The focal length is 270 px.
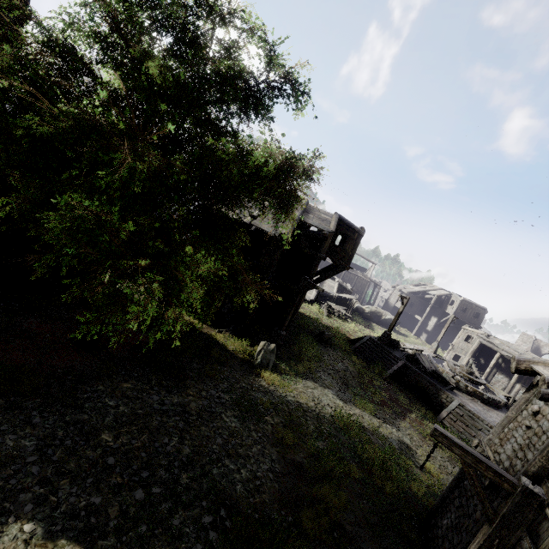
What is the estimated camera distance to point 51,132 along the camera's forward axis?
16.4 feet

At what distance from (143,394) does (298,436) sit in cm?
576

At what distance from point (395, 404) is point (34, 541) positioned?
18.2 metres

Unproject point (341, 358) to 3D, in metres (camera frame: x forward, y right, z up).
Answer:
(21.44, 5.26, -6.53)

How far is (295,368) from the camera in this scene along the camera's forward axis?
52.5 feet

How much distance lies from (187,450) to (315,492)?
389cm

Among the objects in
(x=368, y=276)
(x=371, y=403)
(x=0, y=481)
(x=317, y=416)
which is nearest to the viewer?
(x=0, y=481)

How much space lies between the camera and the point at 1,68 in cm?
496

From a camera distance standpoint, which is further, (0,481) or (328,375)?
(328,375)

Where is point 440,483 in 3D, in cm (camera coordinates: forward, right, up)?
(1188, 718, -904)

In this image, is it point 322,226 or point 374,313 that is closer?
point 322,226

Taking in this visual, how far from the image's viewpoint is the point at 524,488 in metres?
4.09

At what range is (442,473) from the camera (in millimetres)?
12852

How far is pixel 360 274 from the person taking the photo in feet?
162

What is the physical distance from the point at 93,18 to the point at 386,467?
15.1 metres

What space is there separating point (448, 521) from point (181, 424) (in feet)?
27.4

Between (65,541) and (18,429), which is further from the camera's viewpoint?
(18,429)

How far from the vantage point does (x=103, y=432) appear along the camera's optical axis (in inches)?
274

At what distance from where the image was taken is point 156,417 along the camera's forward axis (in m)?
8.16

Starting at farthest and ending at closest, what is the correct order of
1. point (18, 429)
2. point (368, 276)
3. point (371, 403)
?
1. point (368, 276)
2. point (371, 403)
3. point (18, 429)

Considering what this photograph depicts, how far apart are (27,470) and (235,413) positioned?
19.0ft

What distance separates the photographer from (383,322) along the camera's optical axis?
41.1m

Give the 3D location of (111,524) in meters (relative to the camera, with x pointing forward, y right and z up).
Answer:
(5.18, -3.07, -4.71)
